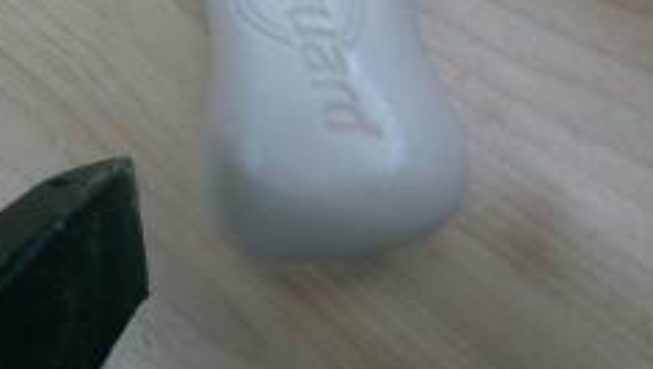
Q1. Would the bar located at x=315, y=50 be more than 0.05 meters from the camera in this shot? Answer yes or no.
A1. Yes.

